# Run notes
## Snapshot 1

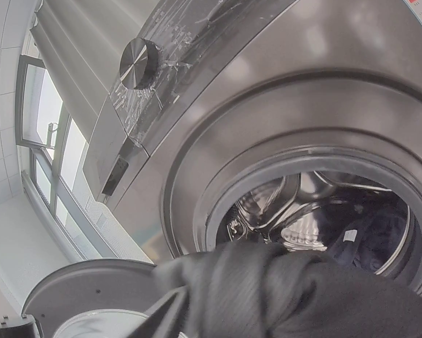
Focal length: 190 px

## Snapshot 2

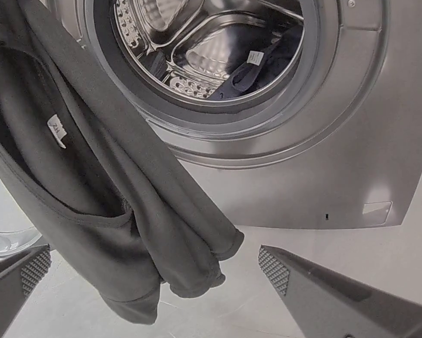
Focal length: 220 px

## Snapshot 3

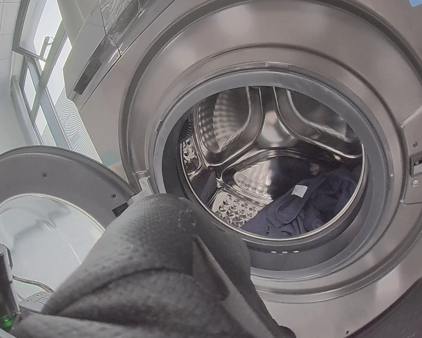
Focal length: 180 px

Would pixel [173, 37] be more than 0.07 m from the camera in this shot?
Yep
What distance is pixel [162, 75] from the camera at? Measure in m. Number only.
0.199
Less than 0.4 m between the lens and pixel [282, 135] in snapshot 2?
Yep
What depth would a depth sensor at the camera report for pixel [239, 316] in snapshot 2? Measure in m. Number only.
0.397
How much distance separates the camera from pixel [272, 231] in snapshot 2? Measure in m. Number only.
0.514
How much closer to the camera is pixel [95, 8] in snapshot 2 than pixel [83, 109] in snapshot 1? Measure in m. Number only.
0.846
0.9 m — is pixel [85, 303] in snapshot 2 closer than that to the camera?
Yep
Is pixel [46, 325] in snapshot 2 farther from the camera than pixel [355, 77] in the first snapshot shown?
Yep
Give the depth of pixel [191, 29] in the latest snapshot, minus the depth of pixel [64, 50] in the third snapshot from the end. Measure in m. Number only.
-0.836
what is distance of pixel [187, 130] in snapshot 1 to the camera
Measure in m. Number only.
0.208
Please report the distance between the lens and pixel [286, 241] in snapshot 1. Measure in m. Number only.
0.546
